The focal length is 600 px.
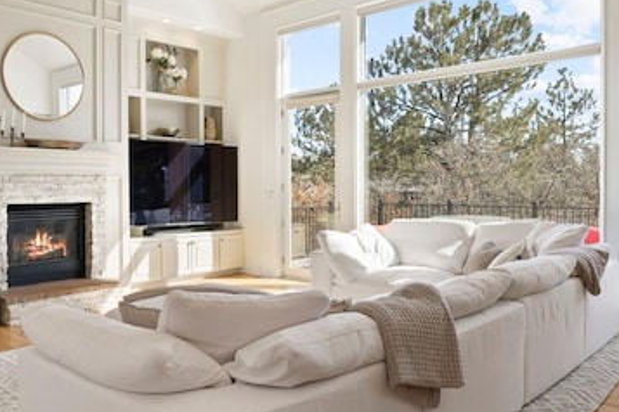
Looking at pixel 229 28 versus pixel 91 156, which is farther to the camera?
pixel 229 28

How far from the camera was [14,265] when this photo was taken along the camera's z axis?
16.8ft

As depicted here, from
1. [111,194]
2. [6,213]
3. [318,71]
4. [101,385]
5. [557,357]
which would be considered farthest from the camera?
[318,71]

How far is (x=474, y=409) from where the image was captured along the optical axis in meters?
2.58

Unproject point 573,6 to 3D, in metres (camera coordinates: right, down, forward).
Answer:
(2.19, -1.70, 5.45)

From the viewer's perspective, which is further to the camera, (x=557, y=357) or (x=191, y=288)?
(x=557, y=357)

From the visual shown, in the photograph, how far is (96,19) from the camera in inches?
225

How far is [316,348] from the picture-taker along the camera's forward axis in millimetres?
1777

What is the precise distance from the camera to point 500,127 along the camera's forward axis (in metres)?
5.81

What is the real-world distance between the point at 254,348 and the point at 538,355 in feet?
6.60

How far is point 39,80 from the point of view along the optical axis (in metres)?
5.27

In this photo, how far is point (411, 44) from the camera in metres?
6.33

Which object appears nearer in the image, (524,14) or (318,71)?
(524,14)

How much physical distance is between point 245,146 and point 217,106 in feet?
2.17

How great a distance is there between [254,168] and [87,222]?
7.87 feet

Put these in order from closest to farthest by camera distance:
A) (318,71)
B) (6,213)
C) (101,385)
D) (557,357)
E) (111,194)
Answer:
(101,385) → (557,357) → (6,213) → (111,194) → (318,71)

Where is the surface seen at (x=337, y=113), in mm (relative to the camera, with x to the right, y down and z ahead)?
(284, -1041, 6840)

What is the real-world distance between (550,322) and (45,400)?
256 cm

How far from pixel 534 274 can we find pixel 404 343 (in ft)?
4.58

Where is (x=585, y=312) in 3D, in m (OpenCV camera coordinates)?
(1.63, 0.64, 3.96)

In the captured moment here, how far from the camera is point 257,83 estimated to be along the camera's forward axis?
7414mm

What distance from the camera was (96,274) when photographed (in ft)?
18.8

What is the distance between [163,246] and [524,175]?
371 centimetres
